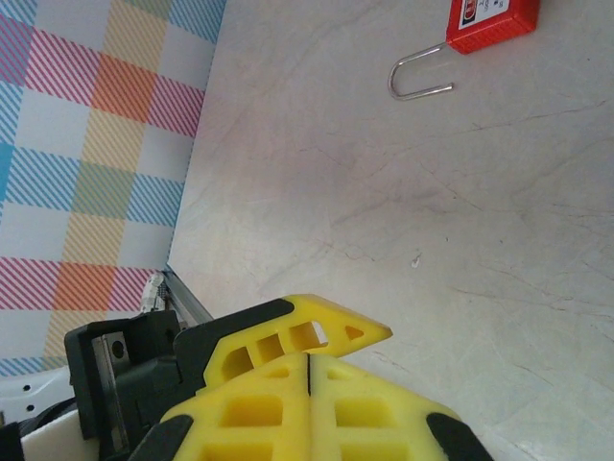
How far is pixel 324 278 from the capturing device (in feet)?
1.071

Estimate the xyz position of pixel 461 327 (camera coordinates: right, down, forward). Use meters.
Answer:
(0.094, 0.056, 0.220)

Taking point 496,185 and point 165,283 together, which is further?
point 165,283

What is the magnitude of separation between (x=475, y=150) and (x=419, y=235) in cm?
6.4

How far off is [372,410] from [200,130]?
0.638 meters

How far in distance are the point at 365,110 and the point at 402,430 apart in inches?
11.44

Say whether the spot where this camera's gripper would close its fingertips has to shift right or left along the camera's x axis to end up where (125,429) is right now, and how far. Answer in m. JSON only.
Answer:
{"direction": "left", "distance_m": 0.059}

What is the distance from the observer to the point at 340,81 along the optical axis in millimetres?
348

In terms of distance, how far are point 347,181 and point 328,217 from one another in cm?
3.6

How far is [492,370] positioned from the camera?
20.3cm

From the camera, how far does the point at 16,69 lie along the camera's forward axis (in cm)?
54.5

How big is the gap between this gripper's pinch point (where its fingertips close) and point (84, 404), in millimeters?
83

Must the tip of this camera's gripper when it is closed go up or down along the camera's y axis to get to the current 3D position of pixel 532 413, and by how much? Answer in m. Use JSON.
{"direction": "down", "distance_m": 0.055}

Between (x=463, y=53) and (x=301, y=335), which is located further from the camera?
(x=463, y=53)

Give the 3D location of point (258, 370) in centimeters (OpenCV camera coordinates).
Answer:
(-0.9, 3.0, 8.0)

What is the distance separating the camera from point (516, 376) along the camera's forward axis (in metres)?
0.193

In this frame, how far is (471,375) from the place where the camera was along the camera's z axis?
8.34 inches

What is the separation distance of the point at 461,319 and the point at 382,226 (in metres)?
0.089

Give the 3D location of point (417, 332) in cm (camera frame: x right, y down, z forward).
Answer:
(7.5, 6.5, 24.4)

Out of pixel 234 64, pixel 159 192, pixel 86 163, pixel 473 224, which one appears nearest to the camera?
pixel 473 224

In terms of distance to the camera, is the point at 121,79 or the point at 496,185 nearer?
the point at 496,185

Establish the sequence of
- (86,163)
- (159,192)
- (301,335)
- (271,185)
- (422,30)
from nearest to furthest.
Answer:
(301,335)
(422,30)
(271,185)
(86,163)
(159,192)

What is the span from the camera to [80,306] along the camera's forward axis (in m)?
0.661

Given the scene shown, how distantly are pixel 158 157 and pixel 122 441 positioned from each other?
0.625 m

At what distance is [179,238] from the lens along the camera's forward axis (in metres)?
0.648

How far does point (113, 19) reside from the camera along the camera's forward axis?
59.6 centimetres

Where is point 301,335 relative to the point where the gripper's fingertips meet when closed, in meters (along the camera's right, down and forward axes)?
(-0.002, 0.001, 0.039)
